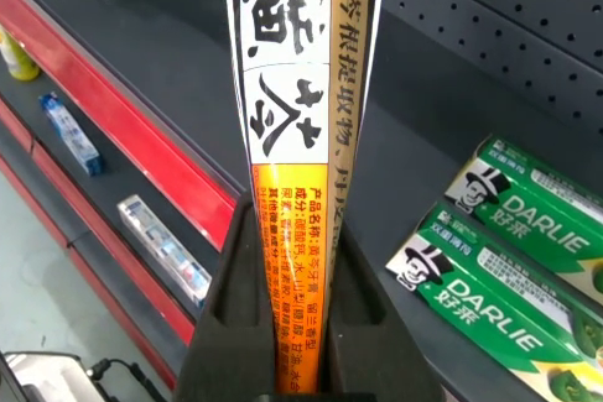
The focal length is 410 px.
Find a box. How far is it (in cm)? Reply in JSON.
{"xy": [502, 299], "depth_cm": 20.8}
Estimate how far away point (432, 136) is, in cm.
33.3
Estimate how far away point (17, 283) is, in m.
1.11
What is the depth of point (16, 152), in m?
1.14
